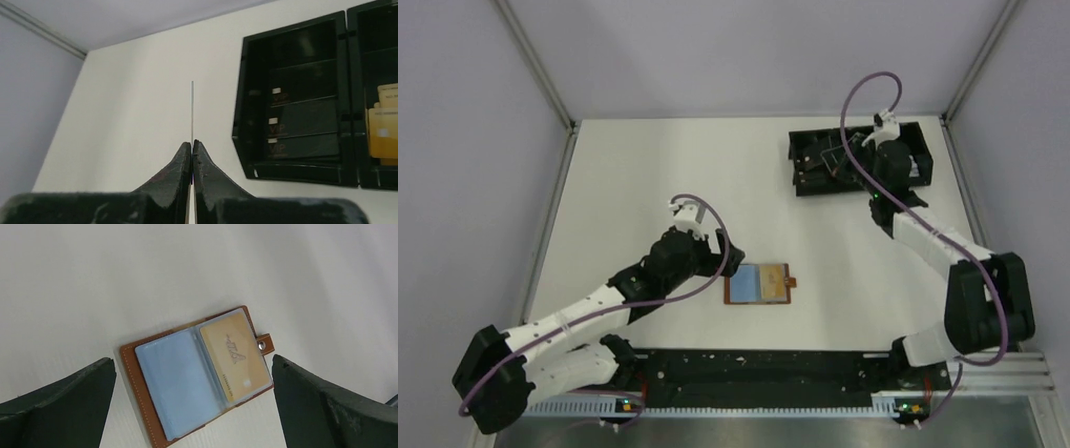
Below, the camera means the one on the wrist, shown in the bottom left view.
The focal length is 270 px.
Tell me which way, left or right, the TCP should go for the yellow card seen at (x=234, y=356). Right
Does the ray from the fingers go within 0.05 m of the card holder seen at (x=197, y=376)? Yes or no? No
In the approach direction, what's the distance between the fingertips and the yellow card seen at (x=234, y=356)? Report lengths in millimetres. About 84 mm
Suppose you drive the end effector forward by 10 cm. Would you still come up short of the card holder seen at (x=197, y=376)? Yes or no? No
